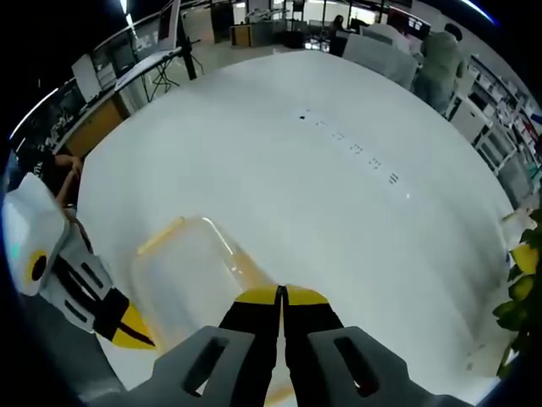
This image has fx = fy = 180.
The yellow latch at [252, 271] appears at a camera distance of 0.20 m.
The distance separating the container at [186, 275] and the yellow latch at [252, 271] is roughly 0.09 m.
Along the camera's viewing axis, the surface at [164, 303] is 0.17 m out.
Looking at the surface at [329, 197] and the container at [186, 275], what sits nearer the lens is the container at [186, 275].
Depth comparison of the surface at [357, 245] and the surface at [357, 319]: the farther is the surface at [357, 245].
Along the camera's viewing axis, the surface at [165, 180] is 0.26 m out.
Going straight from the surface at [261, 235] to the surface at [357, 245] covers 0.12 m.
